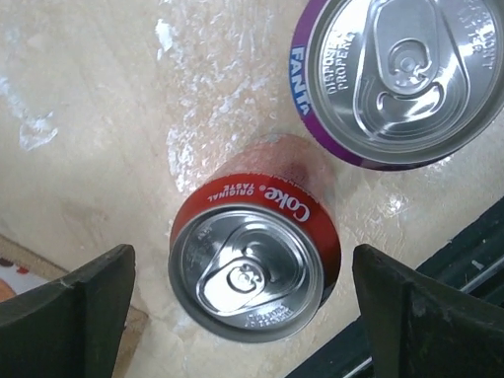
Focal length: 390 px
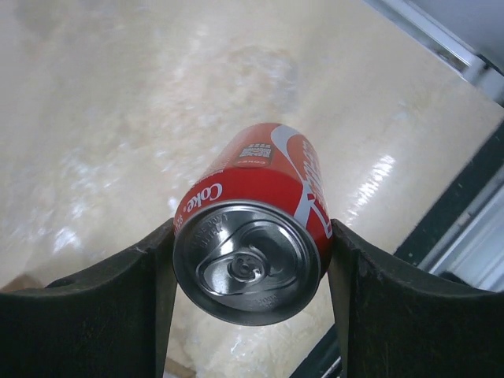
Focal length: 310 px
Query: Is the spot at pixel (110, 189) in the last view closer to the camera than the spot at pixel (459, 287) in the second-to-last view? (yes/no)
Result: no
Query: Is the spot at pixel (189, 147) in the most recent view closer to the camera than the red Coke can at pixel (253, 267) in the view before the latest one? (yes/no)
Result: no
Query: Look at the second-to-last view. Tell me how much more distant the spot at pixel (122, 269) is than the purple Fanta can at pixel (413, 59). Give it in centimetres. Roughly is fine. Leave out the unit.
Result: 3
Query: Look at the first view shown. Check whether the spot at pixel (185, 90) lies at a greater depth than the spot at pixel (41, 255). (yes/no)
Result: no
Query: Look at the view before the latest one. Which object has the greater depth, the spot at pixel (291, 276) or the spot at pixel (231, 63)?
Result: spot at pixel (231, 63)
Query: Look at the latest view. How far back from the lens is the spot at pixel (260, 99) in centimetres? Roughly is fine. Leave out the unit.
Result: 28
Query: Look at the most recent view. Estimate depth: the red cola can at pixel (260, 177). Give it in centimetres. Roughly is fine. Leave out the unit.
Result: 11
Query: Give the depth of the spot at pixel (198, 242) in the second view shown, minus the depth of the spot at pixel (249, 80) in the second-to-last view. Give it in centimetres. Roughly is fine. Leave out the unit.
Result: -11
